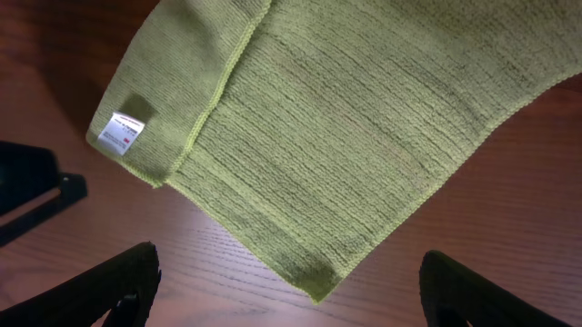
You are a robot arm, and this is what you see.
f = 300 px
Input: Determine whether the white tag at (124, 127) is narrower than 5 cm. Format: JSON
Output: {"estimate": true}
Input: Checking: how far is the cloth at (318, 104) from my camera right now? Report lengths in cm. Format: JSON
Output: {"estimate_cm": 20.4}
